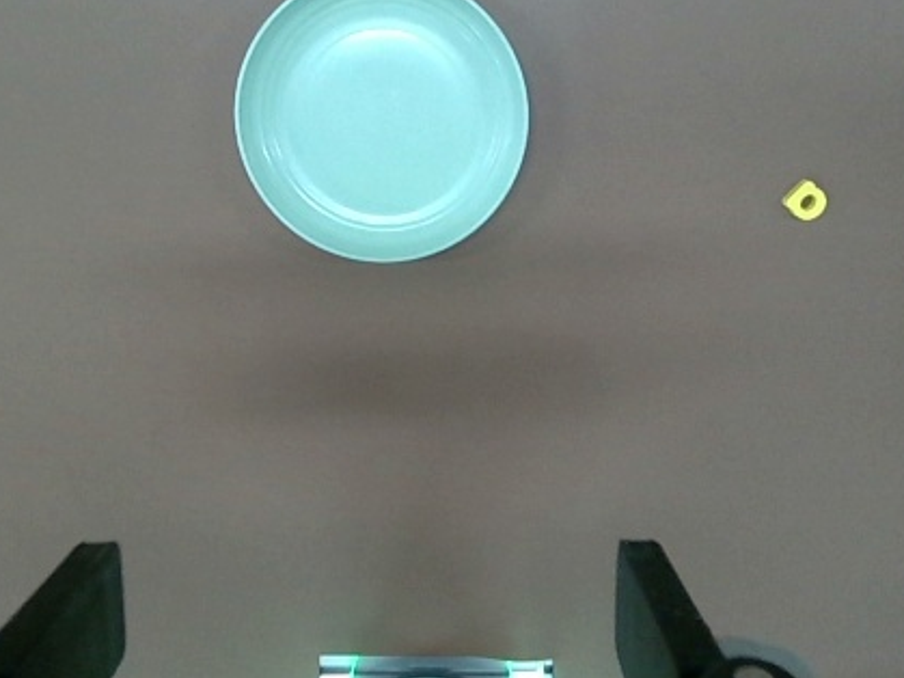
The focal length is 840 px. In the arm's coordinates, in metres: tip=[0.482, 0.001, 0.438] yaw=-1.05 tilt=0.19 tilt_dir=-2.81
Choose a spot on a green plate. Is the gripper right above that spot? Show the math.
Green plate: pixel (385, 113)
Where the gripper would land: (431, 164)
Gap right in the picture ~ -0.031 m
Gap up in the picture ~ 0.036 m
Picture right, in the arm's axes = (cos(yaw), sin(yaw)) = (cos(-1.05), sin(-1.05)) = (0.498, -0.867)
Picture up, in the arm's axes = (-sin(yaw), cos(yaw)) = (0.867, 0.498)
Move = gap right * picture right + gap up * picture up = -0.031 * (0.498, -0.867) + 0.036 * (0.867, 0.498) = (0.016, 0.045) m
Goal = tip + move = (0.482, 0.001) + (0.016, 0.045) = (0.498, 0.046) m
Length of the move = sqrt(0.016**2 + 0.045**2) = 0.048 m
Lined up (within 0.02 m)? 0.048 >= 0.02, so no
